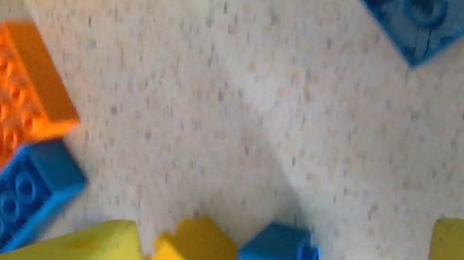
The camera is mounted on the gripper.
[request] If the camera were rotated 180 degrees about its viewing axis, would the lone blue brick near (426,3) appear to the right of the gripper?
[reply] No
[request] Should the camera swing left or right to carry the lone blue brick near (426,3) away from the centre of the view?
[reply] Left
